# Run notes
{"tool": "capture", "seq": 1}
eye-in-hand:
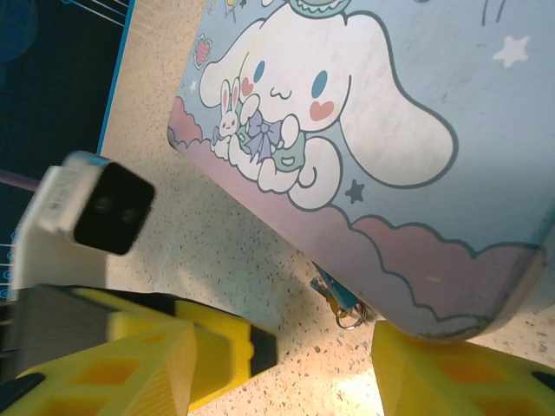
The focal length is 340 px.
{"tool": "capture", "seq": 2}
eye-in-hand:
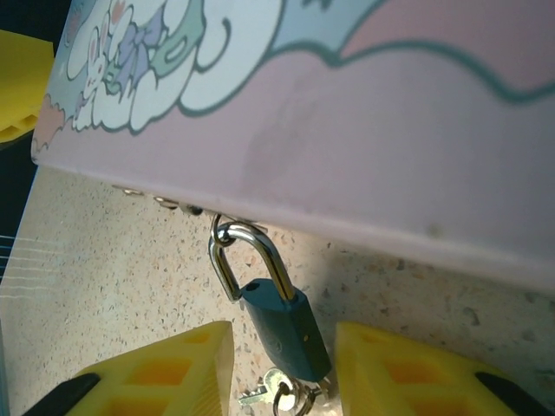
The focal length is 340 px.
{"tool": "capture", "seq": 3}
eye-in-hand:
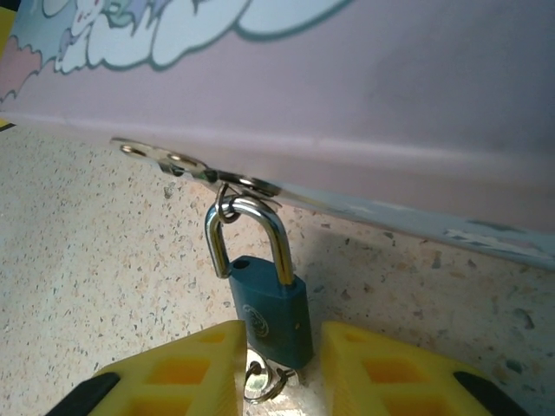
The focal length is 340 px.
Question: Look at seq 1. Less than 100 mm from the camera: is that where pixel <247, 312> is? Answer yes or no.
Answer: No.

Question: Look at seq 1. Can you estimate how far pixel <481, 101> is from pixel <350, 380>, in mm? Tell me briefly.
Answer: 141 mm

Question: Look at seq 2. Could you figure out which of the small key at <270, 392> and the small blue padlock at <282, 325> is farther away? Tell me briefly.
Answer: It's the small key.

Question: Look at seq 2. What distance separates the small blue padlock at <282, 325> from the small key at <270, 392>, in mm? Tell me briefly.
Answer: Just about 41 mm.

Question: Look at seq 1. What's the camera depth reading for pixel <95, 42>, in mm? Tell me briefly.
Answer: Around 623 mm.

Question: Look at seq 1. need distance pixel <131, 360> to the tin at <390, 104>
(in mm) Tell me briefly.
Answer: Estimated: 80 mm.

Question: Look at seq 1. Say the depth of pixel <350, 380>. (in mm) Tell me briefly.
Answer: Its depth is about 162 mm.

